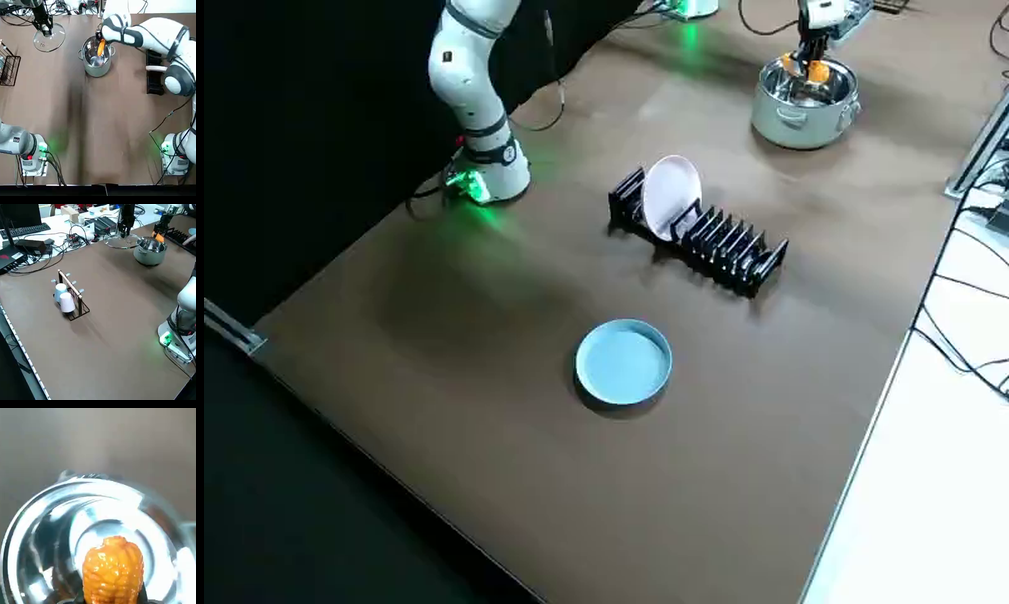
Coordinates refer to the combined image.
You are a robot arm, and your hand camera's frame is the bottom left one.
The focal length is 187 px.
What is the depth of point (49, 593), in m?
0.223
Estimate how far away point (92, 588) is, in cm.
11.5
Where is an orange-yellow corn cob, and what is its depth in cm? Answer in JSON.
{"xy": [112, 574], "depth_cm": 11.1}
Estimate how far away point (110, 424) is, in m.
0.310
